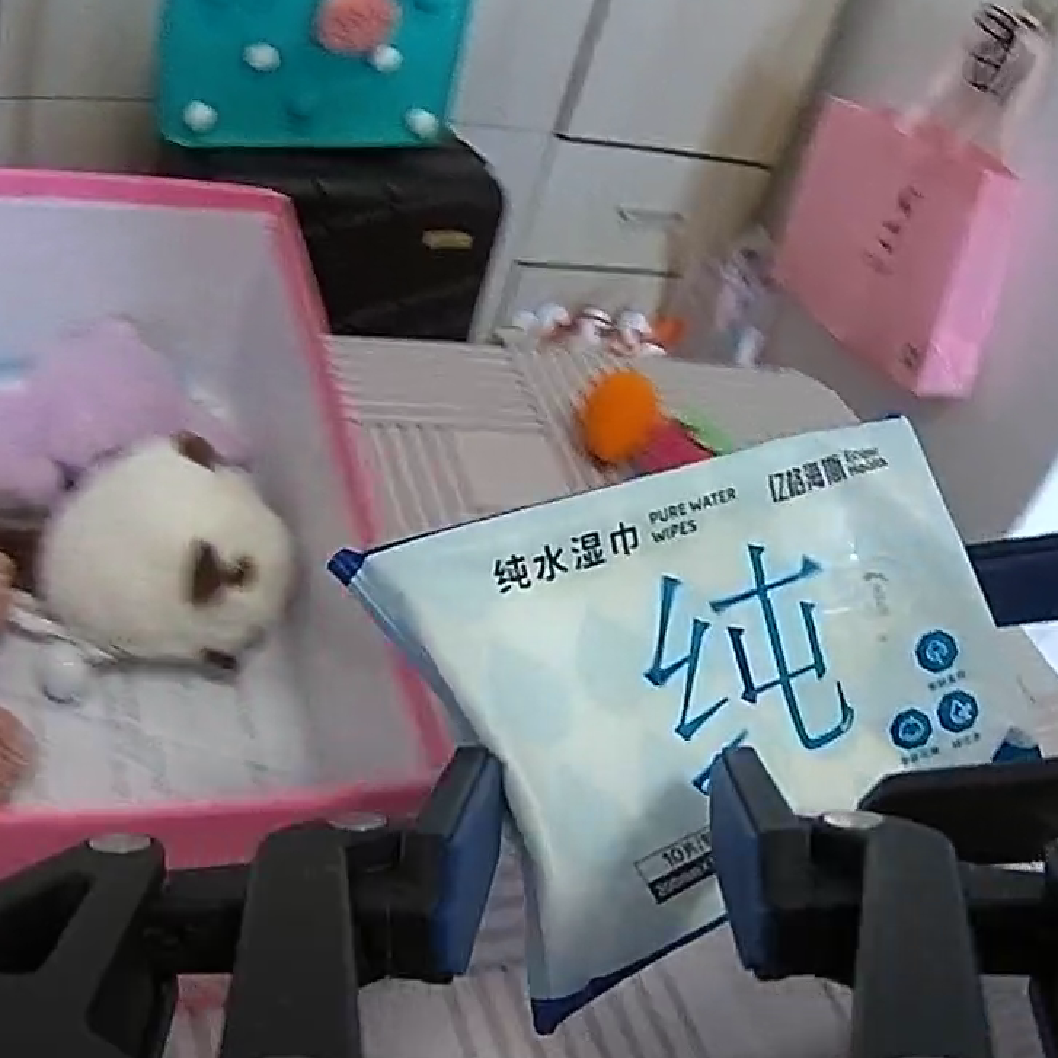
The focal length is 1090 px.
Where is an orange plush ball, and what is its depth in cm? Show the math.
Location: (622, 412)
Edges: (586, 449), (651, 384)
Apparent size = √((651 - 586)² + (449 - 384)²) = 92 px
Real size ≈ 4.5 cm
Depth = focal length · real size / apparent size = 1090 · 4.5 / 92 = 53.3 cm
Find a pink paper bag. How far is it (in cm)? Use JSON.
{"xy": [897, 236], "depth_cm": 115.8}
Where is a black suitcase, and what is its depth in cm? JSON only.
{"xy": [395, 223], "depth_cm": 102.9}
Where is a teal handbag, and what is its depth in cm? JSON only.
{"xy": [290, 32], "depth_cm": 89.1}
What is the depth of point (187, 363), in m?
0.440
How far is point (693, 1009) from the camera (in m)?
0.318
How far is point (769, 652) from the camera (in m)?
0.189
